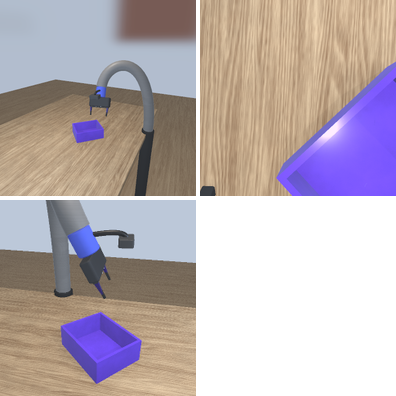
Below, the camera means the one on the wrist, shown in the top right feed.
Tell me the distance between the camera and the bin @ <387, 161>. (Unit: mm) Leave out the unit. 291
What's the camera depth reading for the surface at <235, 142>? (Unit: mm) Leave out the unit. 304
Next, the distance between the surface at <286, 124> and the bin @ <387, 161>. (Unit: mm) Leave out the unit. 140
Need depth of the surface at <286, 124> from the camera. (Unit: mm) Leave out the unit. 303
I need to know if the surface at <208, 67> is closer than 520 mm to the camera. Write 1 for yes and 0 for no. 1
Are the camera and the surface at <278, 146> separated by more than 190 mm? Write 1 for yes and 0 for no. 1
